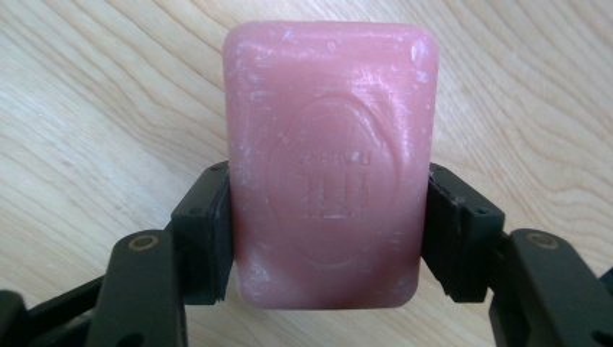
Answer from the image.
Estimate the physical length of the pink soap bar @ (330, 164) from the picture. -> 7 cm
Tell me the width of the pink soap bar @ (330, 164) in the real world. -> 5 cm
